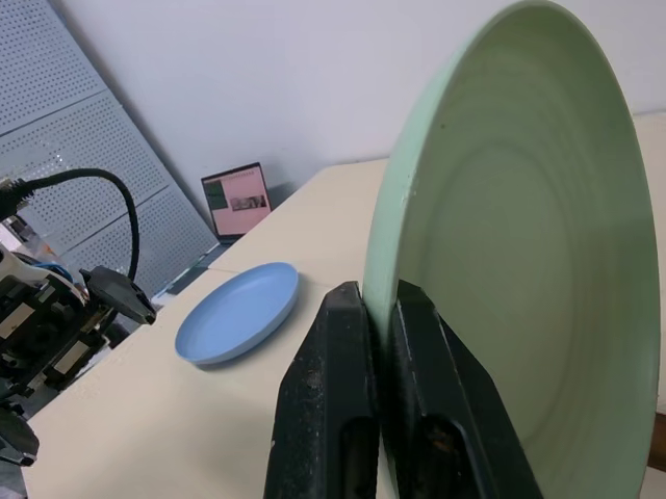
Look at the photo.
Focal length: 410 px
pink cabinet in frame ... 0
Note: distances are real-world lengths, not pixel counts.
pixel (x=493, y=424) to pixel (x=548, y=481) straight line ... 11.9 cm
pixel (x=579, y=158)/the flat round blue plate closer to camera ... Pixel (x=579, y=158)
